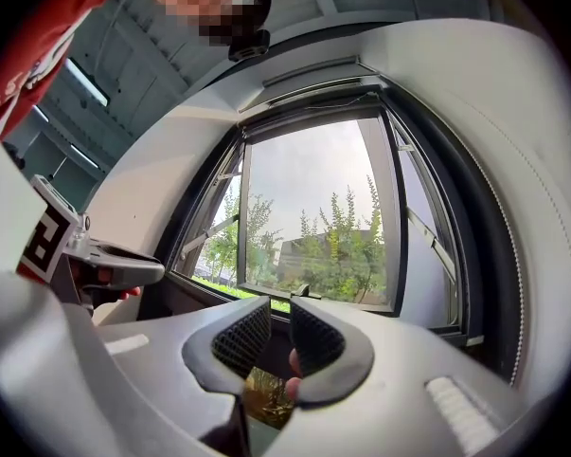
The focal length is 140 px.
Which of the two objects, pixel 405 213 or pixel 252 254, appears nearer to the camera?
pixel 405 213

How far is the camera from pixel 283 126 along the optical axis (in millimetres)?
605

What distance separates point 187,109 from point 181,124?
0.078 meters

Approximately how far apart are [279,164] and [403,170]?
50.6 cm

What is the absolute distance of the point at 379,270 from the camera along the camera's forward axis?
452mm

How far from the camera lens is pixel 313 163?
57.6 centimetres

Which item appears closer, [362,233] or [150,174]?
[150,174]

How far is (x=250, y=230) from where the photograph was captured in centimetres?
67.8

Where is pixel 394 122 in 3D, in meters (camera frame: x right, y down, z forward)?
(0.384, -0.366, 0.365)

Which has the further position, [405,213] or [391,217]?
[391,217]

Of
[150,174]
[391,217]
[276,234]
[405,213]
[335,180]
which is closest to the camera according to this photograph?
[150,174]

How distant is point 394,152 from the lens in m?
0.404

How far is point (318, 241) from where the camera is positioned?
1.807ft

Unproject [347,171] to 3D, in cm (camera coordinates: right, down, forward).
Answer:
(24.7, -22.4, 51.9)

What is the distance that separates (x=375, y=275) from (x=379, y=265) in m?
0.040

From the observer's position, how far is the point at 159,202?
1.169 feet

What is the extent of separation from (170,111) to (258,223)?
578mm

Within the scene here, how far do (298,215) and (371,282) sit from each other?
14.85 inches

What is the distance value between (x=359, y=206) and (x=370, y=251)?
0.556ft

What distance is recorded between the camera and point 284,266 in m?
0.600

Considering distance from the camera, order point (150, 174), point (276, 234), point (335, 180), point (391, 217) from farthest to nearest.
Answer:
point (276, 234), point (335, 180), point (391, 217), point (150, 174)

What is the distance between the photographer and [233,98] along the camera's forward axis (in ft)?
1.978

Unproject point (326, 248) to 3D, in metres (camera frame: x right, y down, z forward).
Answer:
(0.156, 0.078, 0.537)
